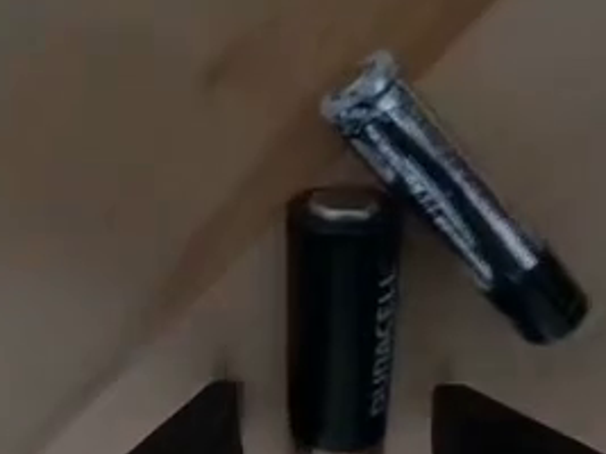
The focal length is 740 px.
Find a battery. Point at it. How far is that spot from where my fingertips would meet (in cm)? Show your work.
Where the fingertips would meet: pixel (336, 416), depth ≈ 11.0 cm
Battery: pixel (341, 216), depth ≈ 8.8 cm
Forward = object depth − fingertip depth = 8.8 − 11.0 = -2.2 cm
Right of the fingertips ≈ -0.1 cm
Down from the fingertips ≈ -2.8 cm
Distance = √(forward² + right² + down²) = √((-2.2)² + (-0.1)² + (-2.8)²) = 3.6 cm
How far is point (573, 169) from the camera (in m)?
0.095
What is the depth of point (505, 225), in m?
0.091
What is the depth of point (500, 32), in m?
0.086
